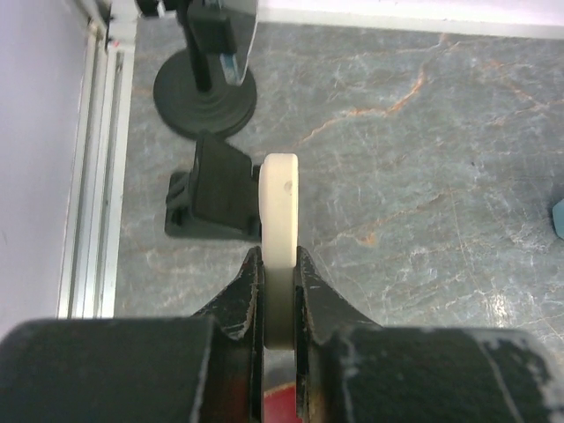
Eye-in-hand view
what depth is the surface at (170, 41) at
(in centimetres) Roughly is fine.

40 cm

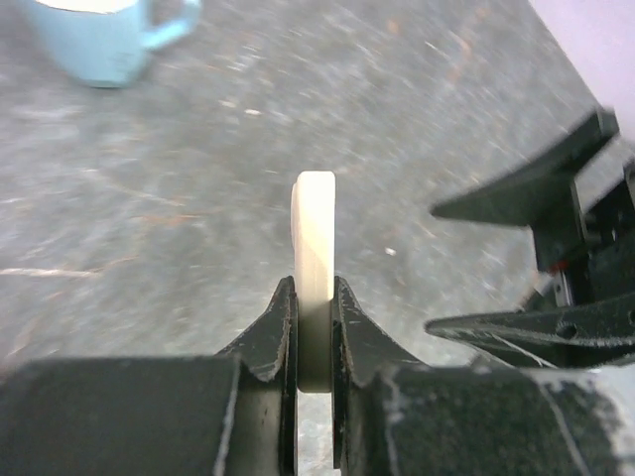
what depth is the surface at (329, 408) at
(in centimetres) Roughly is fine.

5 cm

